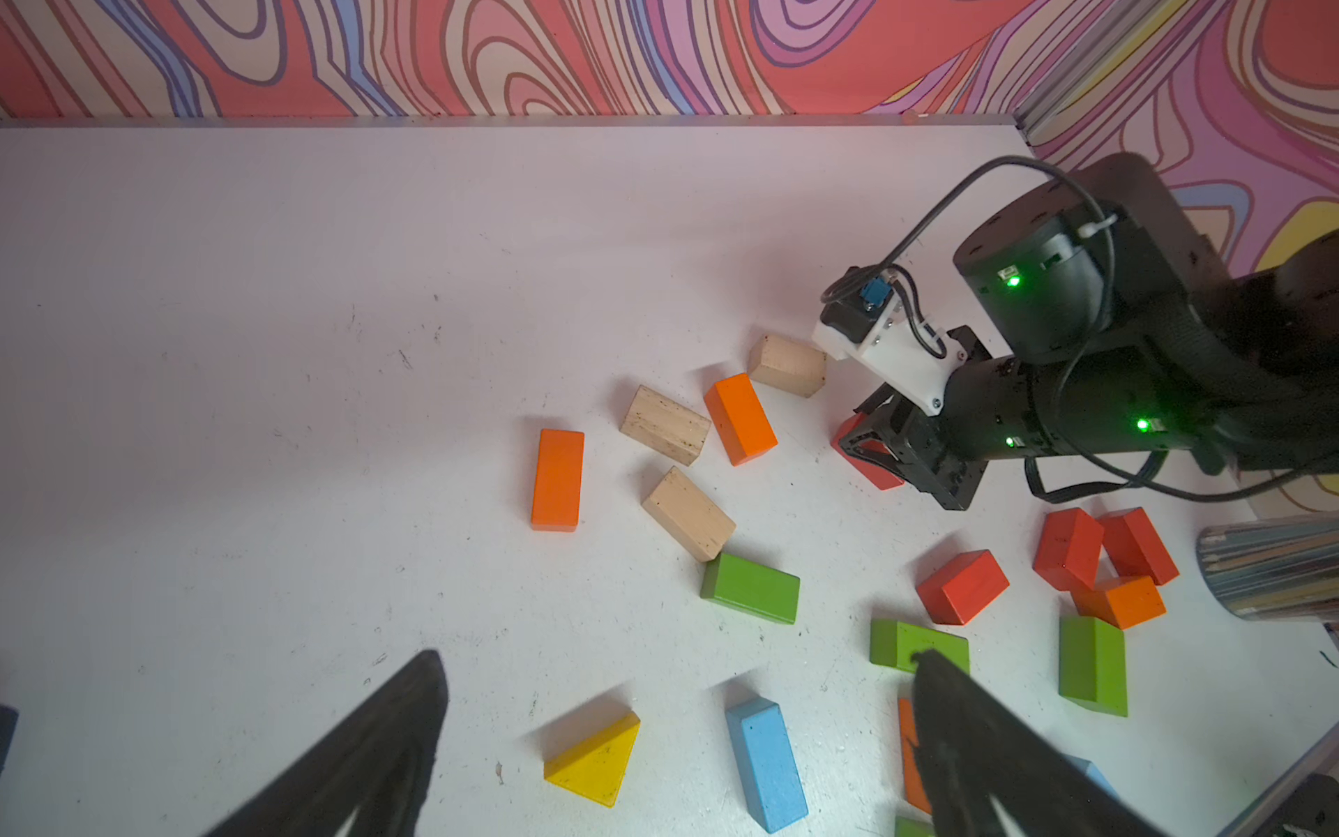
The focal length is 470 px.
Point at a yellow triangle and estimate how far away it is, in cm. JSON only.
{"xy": [588, 768], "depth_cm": 26.0}
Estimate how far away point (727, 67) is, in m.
0.491
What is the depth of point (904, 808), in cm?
31.7
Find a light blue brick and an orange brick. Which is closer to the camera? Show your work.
Light blue brick: pixel (774, 794), depth: about 27.8 cm
Orange brick: pixel (1123, 602), depth: about 38.5 cm
Comparison: 27.8 < 38.5
Closer to the camera: light blue brick
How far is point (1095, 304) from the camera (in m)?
0.207
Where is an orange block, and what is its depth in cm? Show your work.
Pixel: (741, 423)
Opposite edges: (722, 380), (756, 456)
Span in pixels = sqrt((756 - 722)^2 + (456 - 380)^2) = 83 px
Actual span: about 6.1 cm
Depth = focal length * actual span / span in pixels = 470 * 6.1 / 83 = 34.5 cm
